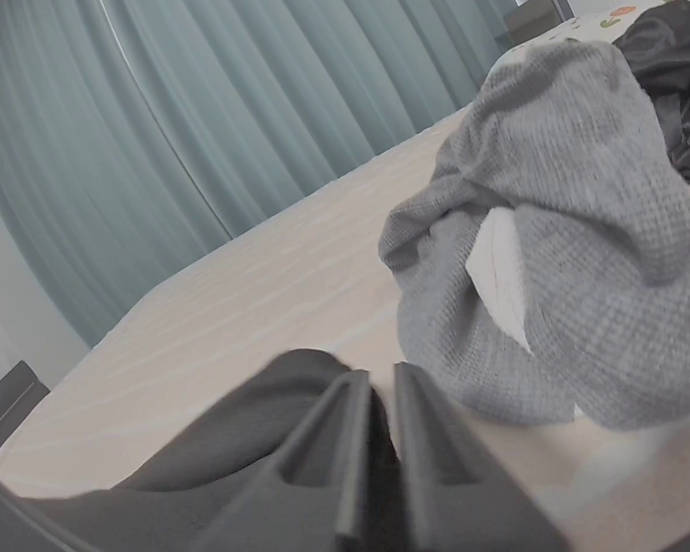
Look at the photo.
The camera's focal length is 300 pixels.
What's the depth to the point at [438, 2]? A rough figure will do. About 0.92 meters.
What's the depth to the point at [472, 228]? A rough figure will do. About 0.16 meters.
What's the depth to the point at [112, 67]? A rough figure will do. About 1.05 meters.
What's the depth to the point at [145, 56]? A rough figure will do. About 1.04 meters.
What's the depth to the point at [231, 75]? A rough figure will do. About 1.09 meters.
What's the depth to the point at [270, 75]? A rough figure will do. About 1.09 meters.
